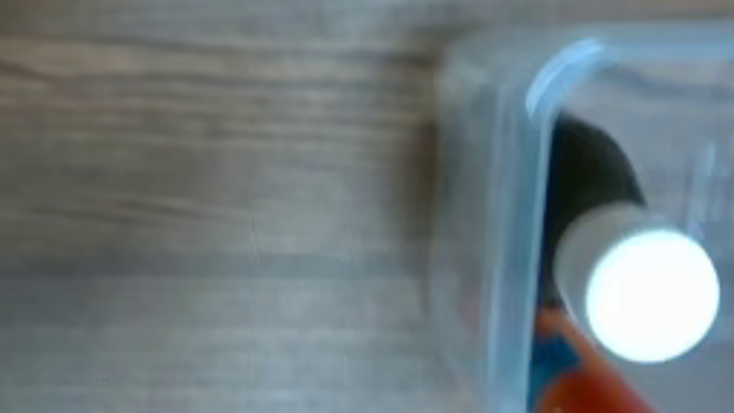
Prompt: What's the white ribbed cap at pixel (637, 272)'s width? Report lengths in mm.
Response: 37 mm

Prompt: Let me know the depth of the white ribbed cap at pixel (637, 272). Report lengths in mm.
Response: 198 mm

